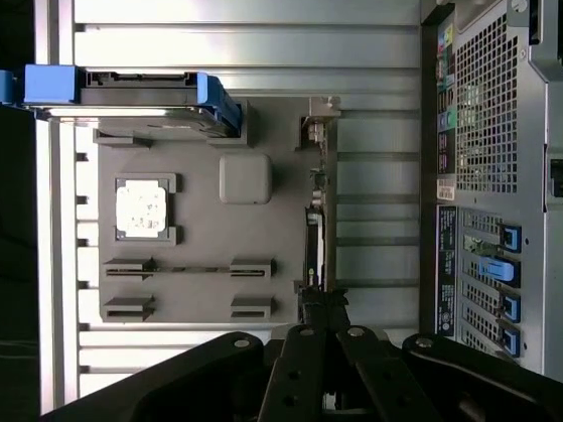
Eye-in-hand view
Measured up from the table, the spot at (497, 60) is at 11.6 cm.
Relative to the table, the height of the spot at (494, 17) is 11.4 cm.
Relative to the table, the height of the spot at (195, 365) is 27.9 cm.
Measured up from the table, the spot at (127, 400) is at 29.3 cm.
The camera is 36.8 cm above the table.
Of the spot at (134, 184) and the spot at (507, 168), the spot at (507, 168) is higher.
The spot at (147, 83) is 15.5 cm above the table.
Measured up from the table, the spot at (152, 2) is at 0.0 cm.
